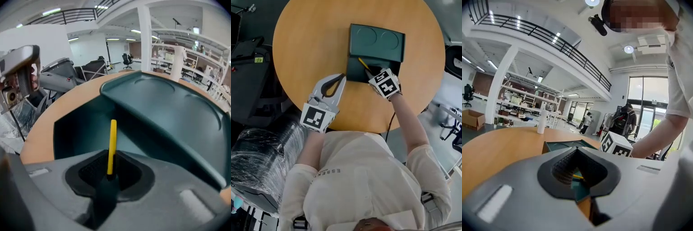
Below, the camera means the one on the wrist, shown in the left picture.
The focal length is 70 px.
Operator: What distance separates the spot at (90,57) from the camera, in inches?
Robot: Around 126.4 inches.
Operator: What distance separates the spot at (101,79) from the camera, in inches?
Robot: Around 16.0 inches.
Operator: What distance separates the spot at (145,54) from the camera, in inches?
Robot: Around 57.8 inches.
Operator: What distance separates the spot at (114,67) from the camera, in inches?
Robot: Around 168.5 inches.
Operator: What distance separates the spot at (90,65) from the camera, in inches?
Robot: Around 38.6 inches.
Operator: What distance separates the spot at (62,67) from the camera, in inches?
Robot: Around 28.8 inches.
